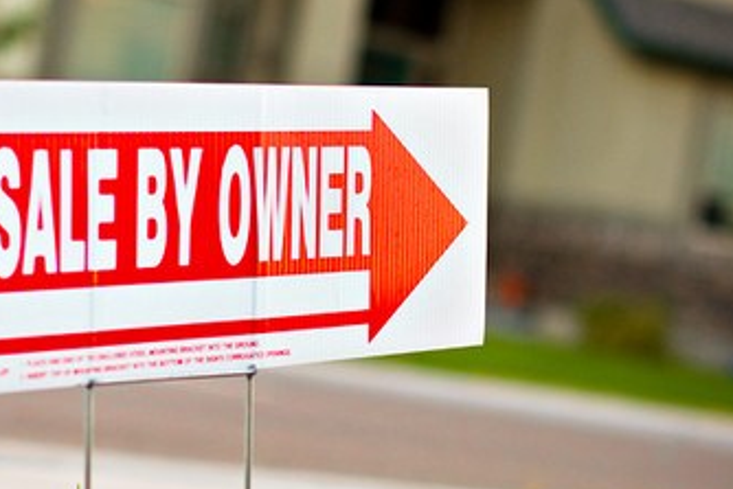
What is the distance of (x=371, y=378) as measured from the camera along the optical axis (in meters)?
14.1

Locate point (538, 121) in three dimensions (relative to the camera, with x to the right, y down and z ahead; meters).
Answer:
(2.43, -1.74, 21.97)

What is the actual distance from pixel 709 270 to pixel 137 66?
8.38 m

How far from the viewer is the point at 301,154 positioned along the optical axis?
4.03 meters

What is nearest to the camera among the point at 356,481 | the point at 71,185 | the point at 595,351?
the point at 71,185

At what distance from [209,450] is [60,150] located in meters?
6.34

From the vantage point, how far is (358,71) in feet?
76.2

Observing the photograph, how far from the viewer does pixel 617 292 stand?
2148 cm

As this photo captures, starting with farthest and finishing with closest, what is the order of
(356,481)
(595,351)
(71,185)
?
(595,351) > (356,481) > (71,185)

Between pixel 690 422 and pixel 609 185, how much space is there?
7582 millimetres

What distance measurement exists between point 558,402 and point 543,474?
3.38 metres

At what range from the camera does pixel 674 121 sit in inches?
849

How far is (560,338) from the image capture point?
2123 cm

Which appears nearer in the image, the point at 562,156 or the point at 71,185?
the point at 71,185

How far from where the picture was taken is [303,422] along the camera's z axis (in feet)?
37.7

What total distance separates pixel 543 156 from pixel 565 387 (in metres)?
7.29

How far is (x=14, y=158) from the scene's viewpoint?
11.8 ft

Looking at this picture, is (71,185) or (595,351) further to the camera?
(595,351)

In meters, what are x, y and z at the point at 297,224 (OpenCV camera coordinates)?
(-0.18, -0.05, 4.02)

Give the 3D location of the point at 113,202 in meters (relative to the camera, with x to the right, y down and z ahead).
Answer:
(-0.62, -0.10, 3.76)

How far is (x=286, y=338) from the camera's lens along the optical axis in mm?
3992

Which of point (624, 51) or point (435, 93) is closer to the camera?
point (435, 93)

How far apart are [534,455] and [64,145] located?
8390mm
